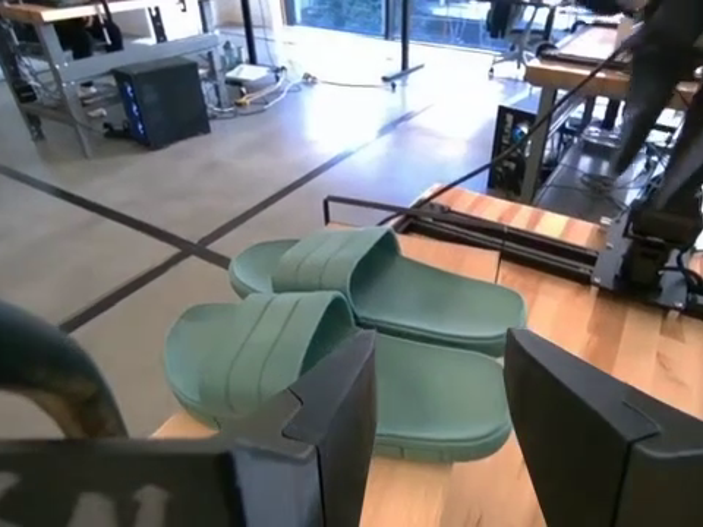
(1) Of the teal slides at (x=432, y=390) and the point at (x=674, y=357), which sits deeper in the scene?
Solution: the point at (x=674, y=357)
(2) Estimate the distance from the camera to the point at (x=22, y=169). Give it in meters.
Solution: 3.20 m
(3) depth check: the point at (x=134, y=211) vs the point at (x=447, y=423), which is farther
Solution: the point at (x=134, y=211)
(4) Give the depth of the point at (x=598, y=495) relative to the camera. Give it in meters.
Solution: 0.06 m
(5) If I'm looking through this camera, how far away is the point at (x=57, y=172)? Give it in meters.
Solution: 3.17 m
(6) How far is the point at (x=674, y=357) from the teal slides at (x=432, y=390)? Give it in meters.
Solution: 0.44 m
